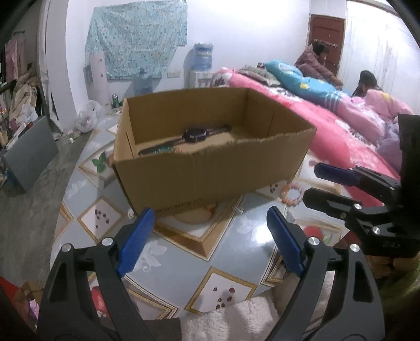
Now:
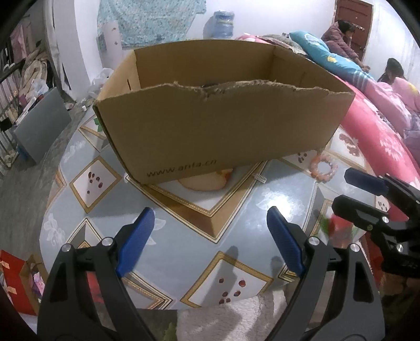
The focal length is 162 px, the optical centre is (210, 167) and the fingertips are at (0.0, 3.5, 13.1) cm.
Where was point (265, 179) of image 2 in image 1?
[242, 210]
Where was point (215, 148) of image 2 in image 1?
[201, 190]
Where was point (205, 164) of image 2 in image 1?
[194, 202]
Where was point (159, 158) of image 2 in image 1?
[160, 200]
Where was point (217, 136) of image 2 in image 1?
[202, 182]
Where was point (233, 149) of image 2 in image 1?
[215, 189]
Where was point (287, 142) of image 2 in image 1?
[258, 179]
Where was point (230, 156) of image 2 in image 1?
[213, 194]
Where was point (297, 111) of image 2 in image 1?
[263, 155]
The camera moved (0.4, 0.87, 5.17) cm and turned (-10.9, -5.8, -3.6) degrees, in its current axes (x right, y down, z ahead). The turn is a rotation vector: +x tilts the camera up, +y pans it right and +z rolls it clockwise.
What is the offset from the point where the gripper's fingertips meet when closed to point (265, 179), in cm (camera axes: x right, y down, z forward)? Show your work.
Match in image 1: (242, 210)
Lens distortion: small
With the camera's turn undone = (242, 210) rotated by (10.9, 5.8, 3.6) degrees = (256, 181)
Shift in x = 256 − 265 = -9 px, too small to triangulate
Depth ≈ 18.7 cm
Right of the camera ≈ 6.6 cm
Down from the camera ≈ 1.4 cm
From the fingertips = (right, down, depth) − fingertips = (6.6, 1.4, 18.7) − (0.0, 3.5, 13.1) = (6.6, -2.1, 5.6) cm
Between the fingers? no
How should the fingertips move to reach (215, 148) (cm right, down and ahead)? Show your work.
Match in image 1: (201, 190)
Lens distortion: small
With the camera's turn undone = (201, 190) rotated by (10.9, 5.8, 3.6) degrees = (217, 159)
Shift in y = 159 − 148 = 11 px
Pixels from centre = 159 − 167 = -8 px
Depth = (focal length × move down − pixels from centre × move ahead) / shift = (162 × 0.87 − (-8) × 5.17) / 11 = (140.94 − (-41.36)) / 11 = 182.3 / 11 = 16.6 cm
Right of the camera = (x − centre x) × depth / focal length = (215 − 210) × 16.6 / 162 = 0.5 cm
Down from the camera = (y − centre y) × depth / focal length = (148 − 167) × 16.6 / 162 = -1.9 cm
From the fingertips = (right, down, depth) − fingertips = (0.5, -1.9, 16.6) − (0.0, 3.5, 13.1) = (0.5, -5.4, 3.5) cm
Between the fingers? no
